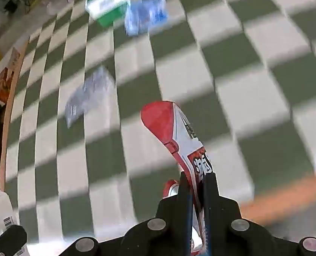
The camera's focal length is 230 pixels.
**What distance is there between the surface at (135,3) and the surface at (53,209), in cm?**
40.6

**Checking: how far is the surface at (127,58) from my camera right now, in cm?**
38.8

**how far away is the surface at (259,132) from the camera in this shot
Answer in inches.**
9.6

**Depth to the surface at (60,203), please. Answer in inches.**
13.6

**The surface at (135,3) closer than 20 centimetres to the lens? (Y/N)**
N

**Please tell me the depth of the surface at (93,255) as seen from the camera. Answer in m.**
0.065

